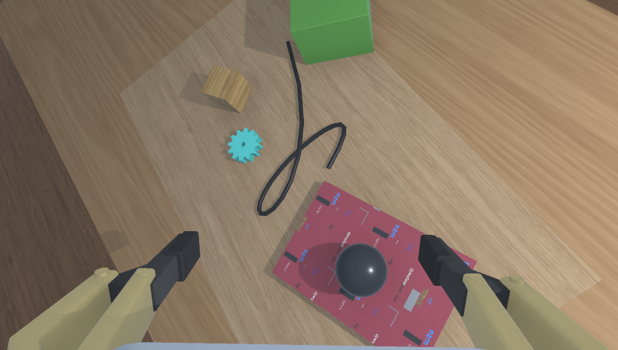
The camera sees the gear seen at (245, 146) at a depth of 47 cm.
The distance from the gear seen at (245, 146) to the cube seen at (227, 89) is 9 cm.
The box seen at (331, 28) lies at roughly 42 cm from the camera.
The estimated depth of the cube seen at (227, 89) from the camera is 47 cm.
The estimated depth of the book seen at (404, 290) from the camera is 36 cm.
